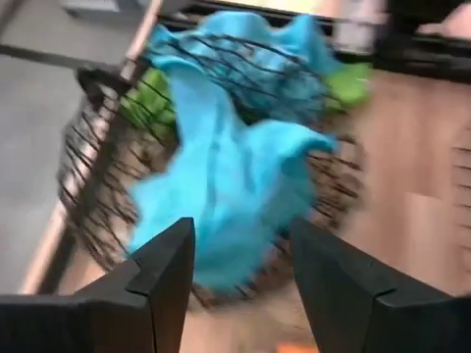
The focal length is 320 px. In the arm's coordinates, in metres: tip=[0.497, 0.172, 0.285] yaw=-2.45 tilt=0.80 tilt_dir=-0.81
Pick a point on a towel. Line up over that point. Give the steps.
Towel: pixel (239, 279)
Spot straight below the gripper: (242, 302)
Error right in the picture ≈ -0.003 m
Error up in the picture ≈ 0.014 m
Picture right, in the arm's axes = (cos(yaw), sin(yaw)) = (cos(-2.45), sin(-2.45)) = (-0.770, -0.638)
Picture up, in the arm's axes = (-sin(yaw), cos(yaw)) = (0.638, -0.770)
Move = error right × picture right + error up × picture up = -0.003 × (-0.770, -0.638) + 0.014 × (0.638, -0.770) = (0.011, -0.009) m
Target = tip + move = (0.497, 0.172) + (0.011, -0.009) = (0.508, 0.163) m
Length of the move = √(0.011² + (-0.009)²) = 0.014 m
Already lined up (within 0.02 m)? 0.014 < 0.02, so yes
